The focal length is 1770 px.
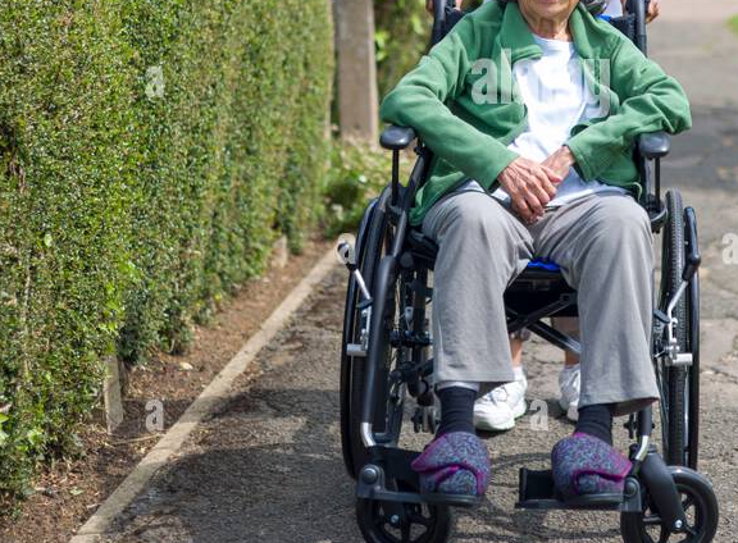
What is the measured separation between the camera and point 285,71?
24.0 ft

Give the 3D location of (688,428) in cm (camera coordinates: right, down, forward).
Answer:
(83, 41, 460)

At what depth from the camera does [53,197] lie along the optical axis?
15.3 feet

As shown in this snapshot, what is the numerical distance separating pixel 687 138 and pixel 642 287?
6216 millimetres

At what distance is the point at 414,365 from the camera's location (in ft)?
15.3

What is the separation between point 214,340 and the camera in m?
6.71

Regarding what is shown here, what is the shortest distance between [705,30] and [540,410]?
435 inches

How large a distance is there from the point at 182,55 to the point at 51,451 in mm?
1332

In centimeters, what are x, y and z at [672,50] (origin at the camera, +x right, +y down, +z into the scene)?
(256, -186, 1475)

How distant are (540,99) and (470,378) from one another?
37.3 inches

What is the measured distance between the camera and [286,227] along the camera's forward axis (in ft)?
26.0

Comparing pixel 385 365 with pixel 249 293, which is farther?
pixel 249 293

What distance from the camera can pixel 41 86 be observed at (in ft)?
14.9

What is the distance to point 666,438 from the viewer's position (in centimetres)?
450

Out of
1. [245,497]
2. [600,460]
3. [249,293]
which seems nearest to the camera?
[600,460]

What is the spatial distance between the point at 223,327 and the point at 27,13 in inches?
103

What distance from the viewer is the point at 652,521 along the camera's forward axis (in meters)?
4.42

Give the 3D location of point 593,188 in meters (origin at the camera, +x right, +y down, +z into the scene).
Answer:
(0.60, -0.22, 4.69)

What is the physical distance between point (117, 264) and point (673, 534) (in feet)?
5.93

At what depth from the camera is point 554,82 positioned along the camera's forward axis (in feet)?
16.0

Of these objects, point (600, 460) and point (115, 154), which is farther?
point (115, 154)

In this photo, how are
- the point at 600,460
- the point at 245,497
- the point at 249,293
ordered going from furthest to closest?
the point at 249,293
the point at 245,497
the point at 600,460
